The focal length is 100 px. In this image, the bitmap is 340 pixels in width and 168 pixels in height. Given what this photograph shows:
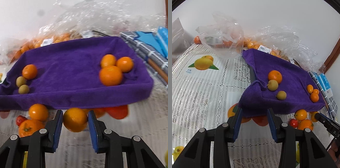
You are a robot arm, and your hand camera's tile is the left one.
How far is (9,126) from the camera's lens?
5.53 inches

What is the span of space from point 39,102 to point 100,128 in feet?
0.36

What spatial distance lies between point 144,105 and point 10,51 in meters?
0.45

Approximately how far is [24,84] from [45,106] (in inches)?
3.31

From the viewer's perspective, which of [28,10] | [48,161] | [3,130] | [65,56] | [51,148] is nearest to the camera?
[51,148]

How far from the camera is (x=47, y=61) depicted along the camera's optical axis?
272 millimetres

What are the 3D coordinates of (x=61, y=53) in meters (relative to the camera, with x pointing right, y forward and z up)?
(-0.070, 0.291, 0.096)

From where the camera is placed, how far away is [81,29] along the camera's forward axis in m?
0.33

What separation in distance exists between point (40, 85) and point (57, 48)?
14.5cm

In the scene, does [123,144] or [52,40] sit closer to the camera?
[123,144]

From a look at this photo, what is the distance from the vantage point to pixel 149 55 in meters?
0.18

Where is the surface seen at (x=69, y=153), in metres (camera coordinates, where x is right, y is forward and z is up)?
(-0.018, 0.110, -0.097)

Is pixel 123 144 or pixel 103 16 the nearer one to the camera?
pixel 123 144

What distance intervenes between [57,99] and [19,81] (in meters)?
0.13

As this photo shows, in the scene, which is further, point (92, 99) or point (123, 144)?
point (92, 99)

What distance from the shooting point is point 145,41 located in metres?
0.22

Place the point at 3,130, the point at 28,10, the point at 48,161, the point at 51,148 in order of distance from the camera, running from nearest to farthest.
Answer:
1. the point at 51,148
2. the point at 48,161
3. the point at 3,130
4. the point at 28,10

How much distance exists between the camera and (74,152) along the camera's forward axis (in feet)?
0.36

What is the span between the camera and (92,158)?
0.10 metres

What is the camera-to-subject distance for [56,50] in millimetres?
291

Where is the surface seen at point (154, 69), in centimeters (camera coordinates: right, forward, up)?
(16.5, 18.2, 3.4)

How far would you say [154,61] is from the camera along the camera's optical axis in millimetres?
170

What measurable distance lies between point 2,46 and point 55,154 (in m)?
0.36
